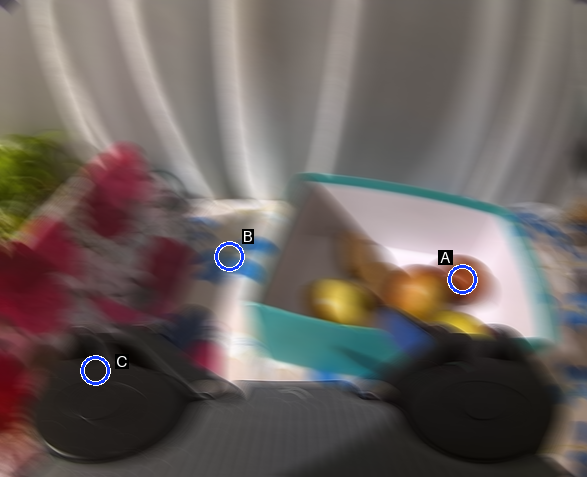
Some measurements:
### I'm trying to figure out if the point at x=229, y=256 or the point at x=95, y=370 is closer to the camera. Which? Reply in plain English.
Going with the point at x=95, y=370.

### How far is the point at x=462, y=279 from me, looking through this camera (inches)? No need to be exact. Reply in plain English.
That's 11 inches.

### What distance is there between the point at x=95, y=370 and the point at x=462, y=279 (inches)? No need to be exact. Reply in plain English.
Around 14 inches.

